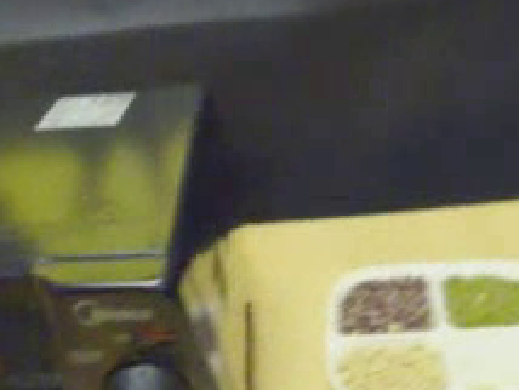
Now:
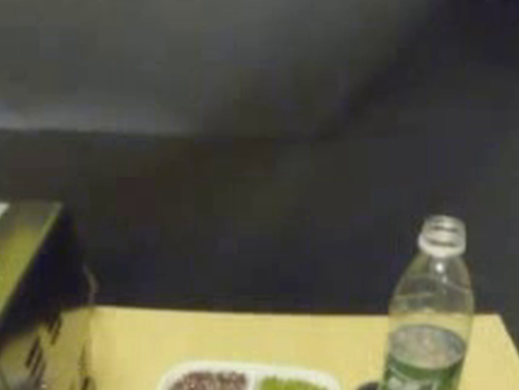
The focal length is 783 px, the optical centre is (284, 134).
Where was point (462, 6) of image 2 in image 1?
out of view
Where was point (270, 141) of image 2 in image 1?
[401, 17]
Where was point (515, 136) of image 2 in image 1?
out of view
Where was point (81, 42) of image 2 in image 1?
out of view
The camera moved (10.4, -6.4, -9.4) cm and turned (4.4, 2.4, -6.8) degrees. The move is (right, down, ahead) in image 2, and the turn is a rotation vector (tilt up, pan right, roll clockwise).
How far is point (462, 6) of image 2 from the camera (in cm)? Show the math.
Match in image 1: out of view, so can't triangulate
Depth by eye ≈ 78.1 cm
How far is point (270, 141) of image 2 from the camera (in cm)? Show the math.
Match in image 1: (401, 17)
Lens distortion: too large to triangulate
Depth by eye ≈ 81.2 cm
